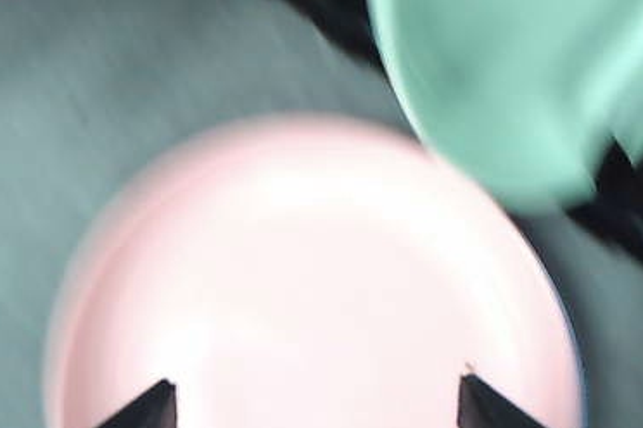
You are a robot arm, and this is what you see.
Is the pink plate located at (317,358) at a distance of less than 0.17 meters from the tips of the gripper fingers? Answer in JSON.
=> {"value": false}
